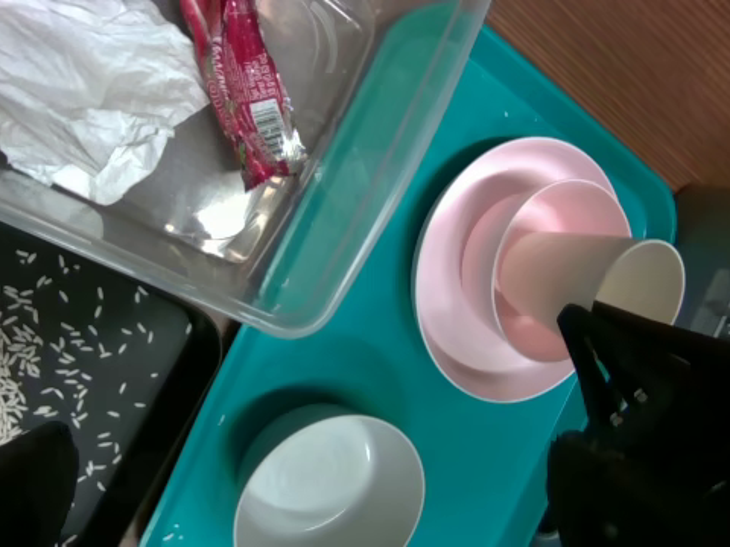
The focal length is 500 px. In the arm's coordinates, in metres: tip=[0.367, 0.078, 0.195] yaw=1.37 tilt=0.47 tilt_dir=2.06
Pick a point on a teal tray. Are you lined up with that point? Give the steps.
Teal tray: pixel (359, 365)
Spot straight below the gripper: (185, 280)
Error right in the image ≈ 0.111 m
Error up in the image ≈ -0.064 m
Image right, in the arm's axes = (cos(yaw), sin(yaw)) = (cos(1.37), sin(1.37)) = (0.199, 0.980)
Image up, in the arm's axes = (-sin(yaw), cos(yaw)) = (-0.980, 0.199)
Move = error right × image right + error up × image up = 0.111 × (0.199, 0.980) + (-0.064) × (-0.980, 0.199) = (0.085, 0.096) m
Target = tip + move = (0.367, 0.078) + (0.085, 0.096) = (0.452, 0.174) m
Length of the move = √(0.085² + 0.096²) = 0.128 m
Lined up (within 0.02 m)? 0.128 ≥ 0.02, so no
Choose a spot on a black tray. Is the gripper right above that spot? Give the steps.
Black tray: pixel (166, 366)
Spot straight below the gripper: (185, 280)
Error right in the image ≈ -0.012 m
Error up in the image ≈ -0.049 m
Image right, in the arm's axes = (cos(yaw), sin(yaw)) = (cos(1.37), sin(1.37)) = (0.199, 0.980)
Image up, in the arm's axes = (-sin(yaw), cos(yaw)) = (-0.980, 0.199)
Move = error right × image right + error up × image up = -0.012 × (0.199, 0.980) + (-0.049) × (-0.980, 0.199) = (0.046, -0.022) m
Target = tip + move = (0.367, 0.078) + (0.046, -0.022) = (0.413, 0.056) m
Length of the move = √(0.046² + (-0.022)²) = 0.051 m
Lined up (within 0.02 m)? 0.051 ≥ 0.02, so no
